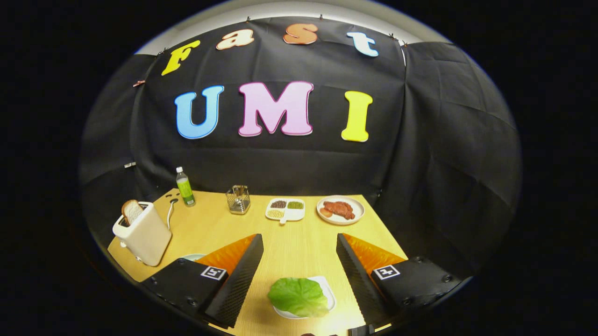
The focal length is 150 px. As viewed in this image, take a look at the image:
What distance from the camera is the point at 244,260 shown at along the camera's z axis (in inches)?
3.47

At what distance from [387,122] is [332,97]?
0.349 m

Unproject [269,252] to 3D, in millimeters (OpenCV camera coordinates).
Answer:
(-98, 263, 389)

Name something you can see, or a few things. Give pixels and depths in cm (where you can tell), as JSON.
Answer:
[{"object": "small clear glass holder", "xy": [238, 199]}, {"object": "upright bottle", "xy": [185, 186], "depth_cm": 55.8}, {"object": "plate", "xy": [193, 256], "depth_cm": 28.5}, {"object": "white divided dish", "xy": [286, 209], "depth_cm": 59.8}, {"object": "small white tray", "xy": [327, 288], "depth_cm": 25.9}, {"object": "leafy greens", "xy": [298, 296]}]

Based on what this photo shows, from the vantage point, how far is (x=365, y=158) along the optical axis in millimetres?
789

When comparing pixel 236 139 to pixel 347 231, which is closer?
pixel 347 231

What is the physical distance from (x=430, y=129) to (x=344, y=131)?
0.518 meters

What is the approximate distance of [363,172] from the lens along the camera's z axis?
0.819 m

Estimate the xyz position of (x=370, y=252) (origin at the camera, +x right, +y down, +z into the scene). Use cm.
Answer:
(5.2, 7.0, 9.6)

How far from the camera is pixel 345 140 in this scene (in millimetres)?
744

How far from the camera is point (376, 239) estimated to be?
0.428 meters

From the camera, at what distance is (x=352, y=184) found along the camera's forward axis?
83.8 centimetres

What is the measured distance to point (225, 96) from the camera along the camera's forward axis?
608mm

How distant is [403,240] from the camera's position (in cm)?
73.2

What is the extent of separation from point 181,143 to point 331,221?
36.37 inches

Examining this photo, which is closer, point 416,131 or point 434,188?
point 434,188

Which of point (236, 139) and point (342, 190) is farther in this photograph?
point (342, 190)

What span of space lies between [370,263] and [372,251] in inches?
0.75
